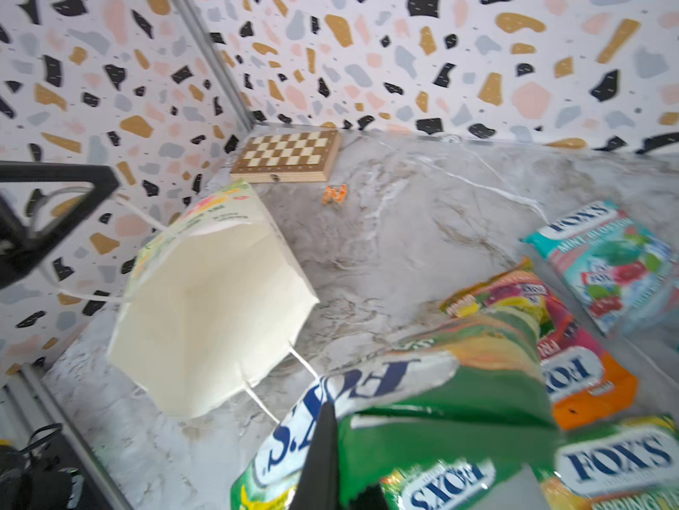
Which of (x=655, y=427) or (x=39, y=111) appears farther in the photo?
(x=39, y=111)

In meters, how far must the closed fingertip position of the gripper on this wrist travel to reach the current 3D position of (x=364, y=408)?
0.022

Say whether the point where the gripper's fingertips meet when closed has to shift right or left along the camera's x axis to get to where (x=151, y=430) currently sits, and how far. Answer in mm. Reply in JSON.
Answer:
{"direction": "left", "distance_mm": 272}

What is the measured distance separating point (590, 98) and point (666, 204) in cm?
17.4

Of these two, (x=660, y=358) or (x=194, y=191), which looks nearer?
(x=660, y=358)

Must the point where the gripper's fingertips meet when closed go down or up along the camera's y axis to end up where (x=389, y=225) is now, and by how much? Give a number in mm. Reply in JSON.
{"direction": "up", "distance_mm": 97}

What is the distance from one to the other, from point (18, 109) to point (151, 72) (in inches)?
9.54

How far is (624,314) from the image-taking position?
0.310m

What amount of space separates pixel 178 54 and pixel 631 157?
35.56 inches

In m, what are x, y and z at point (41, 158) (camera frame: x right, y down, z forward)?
(-0.546, -0.166, 0.517)

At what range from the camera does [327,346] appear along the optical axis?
0.407m

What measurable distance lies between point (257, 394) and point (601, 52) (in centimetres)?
64.3

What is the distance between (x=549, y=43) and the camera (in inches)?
16.00

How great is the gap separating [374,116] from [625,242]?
0.484 metres

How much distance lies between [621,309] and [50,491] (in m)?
0.715

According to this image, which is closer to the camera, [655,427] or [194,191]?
[655,427]

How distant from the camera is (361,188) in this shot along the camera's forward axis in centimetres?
55.6

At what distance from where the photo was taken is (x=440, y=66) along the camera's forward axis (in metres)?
0.497

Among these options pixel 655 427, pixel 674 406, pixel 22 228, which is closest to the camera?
pixel 22 228

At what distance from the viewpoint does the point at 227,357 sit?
0.399 metres

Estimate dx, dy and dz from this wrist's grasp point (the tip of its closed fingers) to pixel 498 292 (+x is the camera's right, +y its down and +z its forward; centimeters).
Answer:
(19.3, -0.7, 25.1)

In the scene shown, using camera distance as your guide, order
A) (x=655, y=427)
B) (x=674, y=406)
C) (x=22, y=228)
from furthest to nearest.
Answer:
(x=674, y=406) → (x=655, y=427) → (x=22, y=228)

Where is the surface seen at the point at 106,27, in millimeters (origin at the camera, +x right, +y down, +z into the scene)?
(-450, -411, 544)

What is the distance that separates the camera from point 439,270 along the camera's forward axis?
1.383 ft

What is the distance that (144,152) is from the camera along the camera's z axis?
0.652m

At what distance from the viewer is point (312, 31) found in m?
0.556

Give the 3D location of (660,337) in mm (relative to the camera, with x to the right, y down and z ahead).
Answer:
(344, 83, 309)
